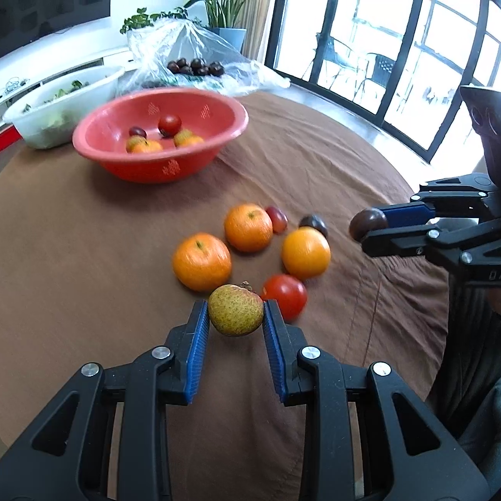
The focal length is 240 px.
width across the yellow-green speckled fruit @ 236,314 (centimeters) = 3
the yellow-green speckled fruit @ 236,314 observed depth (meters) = 0.11
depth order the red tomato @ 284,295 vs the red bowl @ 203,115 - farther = red bowl
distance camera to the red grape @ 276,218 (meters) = 0.20
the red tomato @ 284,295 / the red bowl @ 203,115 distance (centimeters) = 26
